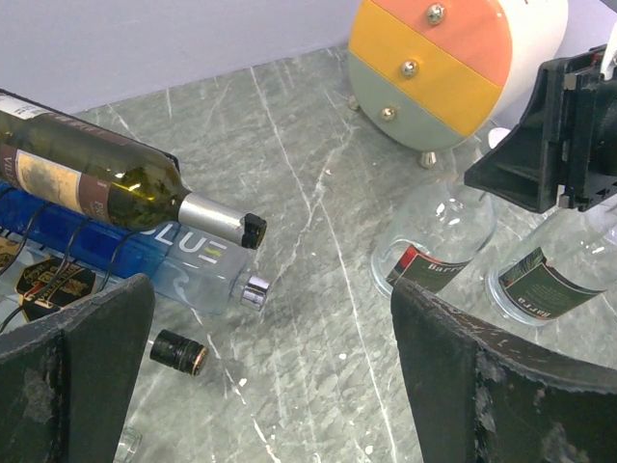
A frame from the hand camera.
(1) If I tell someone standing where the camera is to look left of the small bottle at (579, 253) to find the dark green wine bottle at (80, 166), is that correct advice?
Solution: Yes
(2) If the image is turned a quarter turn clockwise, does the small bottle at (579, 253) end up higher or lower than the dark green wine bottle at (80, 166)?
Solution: Lower
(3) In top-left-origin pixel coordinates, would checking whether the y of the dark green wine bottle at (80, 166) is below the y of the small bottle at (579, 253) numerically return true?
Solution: Yes
